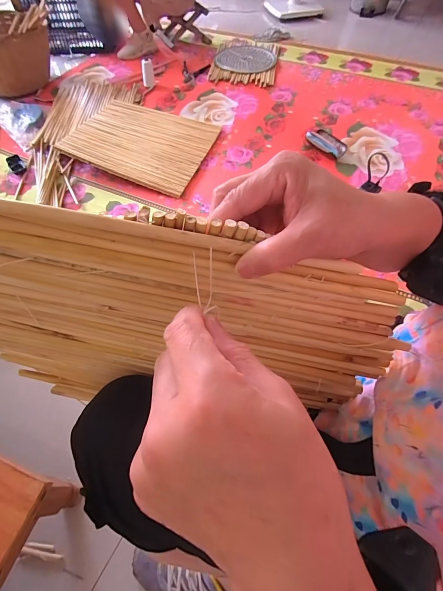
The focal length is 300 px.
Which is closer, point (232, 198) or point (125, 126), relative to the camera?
point (232, 198)

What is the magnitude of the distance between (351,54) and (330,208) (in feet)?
6.272

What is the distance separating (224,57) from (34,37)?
86.1cm

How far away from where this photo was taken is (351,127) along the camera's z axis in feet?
4.120

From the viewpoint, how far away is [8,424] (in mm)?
785

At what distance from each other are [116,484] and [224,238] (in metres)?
0.250

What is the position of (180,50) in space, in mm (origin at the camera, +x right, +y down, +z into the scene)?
(-221, -1309, 1559)

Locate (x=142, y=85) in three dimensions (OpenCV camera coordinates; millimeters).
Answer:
(-370, -970, 1344)

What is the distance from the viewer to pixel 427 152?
1206mm

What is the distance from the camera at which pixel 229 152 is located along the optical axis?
3.776ft

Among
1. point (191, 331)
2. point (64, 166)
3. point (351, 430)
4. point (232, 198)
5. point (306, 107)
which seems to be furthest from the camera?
point (306, 107)

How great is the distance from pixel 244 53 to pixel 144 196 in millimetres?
1085

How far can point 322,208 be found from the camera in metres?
0.186

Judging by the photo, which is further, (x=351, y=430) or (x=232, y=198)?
(x=351, y=430)

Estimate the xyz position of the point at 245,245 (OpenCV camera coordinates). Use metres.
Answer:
(0.015, -0.031, 0.190)

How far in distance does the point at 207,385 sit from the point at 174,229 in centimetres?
10.2

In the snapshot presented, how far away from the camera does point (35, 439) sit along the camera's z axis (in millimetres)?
797

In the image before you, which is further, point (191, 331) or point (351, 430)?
point (351, 430)

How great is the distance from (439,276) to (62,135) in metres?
1.267

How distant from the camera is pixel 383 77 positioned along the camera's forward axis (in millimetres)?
1498

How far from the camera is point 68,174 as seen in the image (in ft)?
3.497

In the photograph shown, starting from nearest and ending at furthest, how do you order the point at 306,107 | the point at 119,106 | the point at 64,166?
the point at 64,166
the point at 119,106
the point at 306,107

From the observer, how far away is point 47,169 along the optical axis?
1.020 metres
